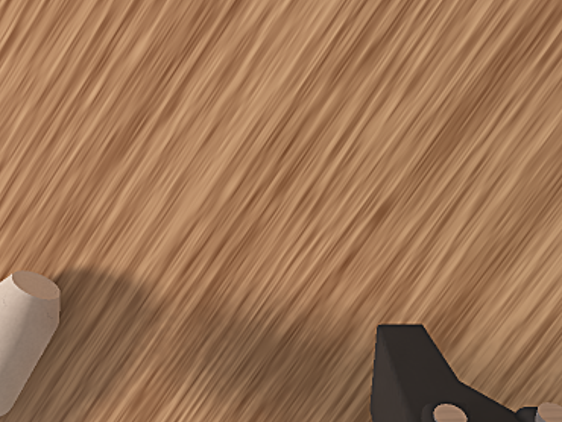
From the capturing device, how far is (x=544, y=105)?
0.444 ft

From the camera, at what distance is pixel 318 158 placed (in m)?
0.137

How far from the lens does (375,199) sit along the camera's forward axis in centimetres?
13.9

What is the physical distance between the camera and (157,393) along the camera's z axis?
14.7 centimetres

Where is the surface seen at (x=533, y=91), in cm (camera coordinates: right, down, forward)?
(6.0, -2.8, 13.5)

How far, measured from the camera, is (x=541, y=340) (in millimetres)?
145

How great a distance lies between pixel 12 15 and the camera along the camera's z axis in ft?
0.431

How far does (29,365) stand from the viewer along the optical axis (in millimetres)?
132

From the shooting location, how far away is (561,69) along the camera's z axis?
134mm

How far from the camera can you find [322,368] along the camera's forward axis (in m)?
0.146
